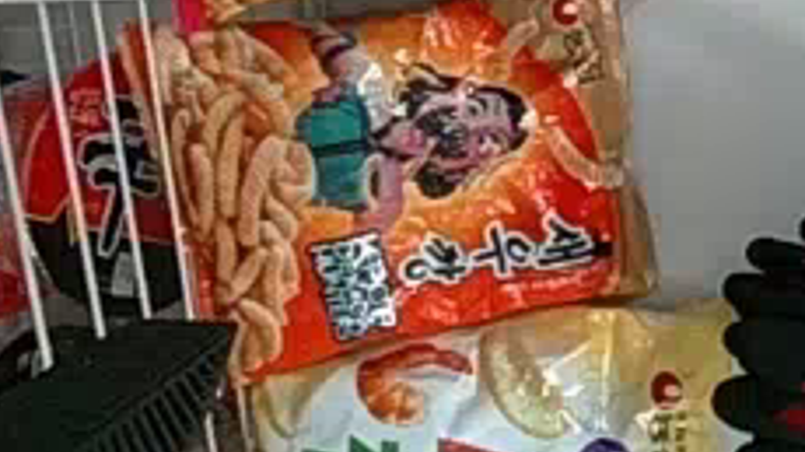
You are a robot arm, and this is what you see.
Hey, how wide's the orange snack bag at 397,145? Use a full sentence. The real-world width of the orange snack bag at 397,145 is close to 20 cm.
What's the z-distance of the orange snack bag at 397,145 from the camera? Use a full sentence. The orange snack bag at 397,145 lies at roughly 33 cm from the camera.
